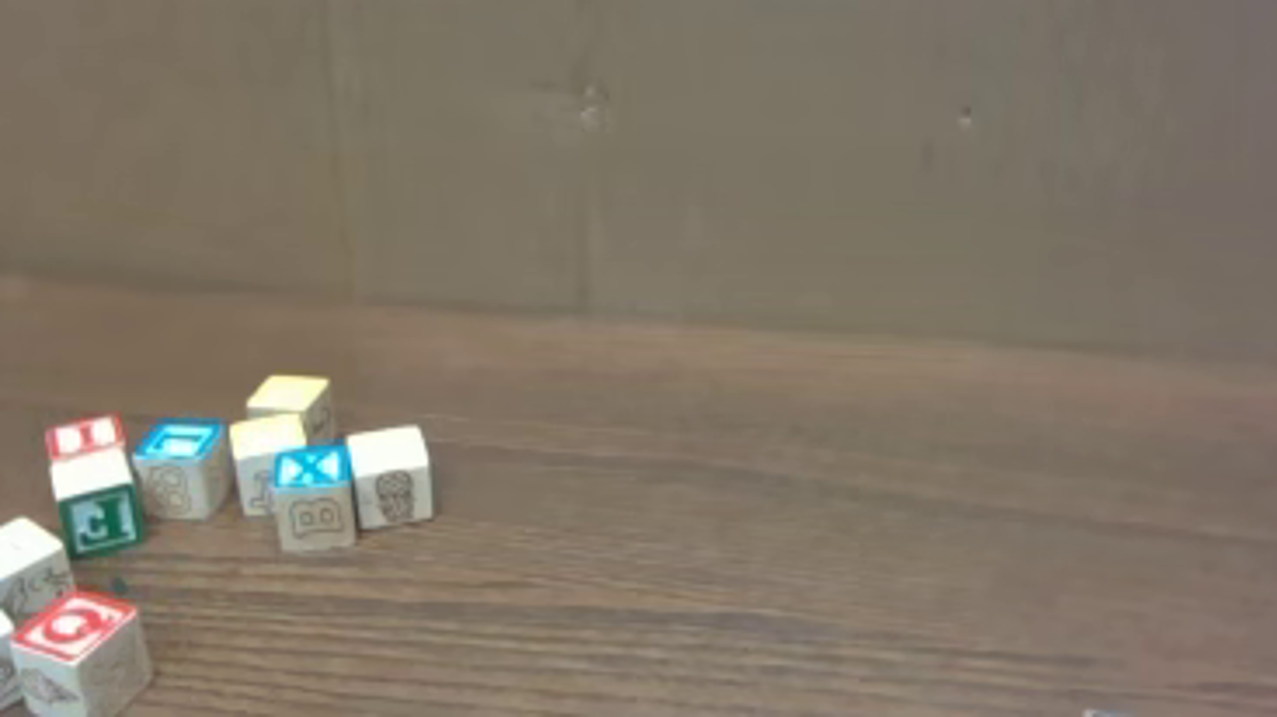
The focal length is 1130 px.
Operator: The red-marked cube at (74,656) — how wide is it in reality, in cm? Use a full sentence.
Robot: The span of the red-marked cube at (74,656) from edge to edge is 4.8 cm.
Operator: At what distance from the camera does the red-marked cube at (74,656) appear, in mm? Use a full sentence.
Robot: The red-marked cube at (74,656) sits 355 mm from the camera.
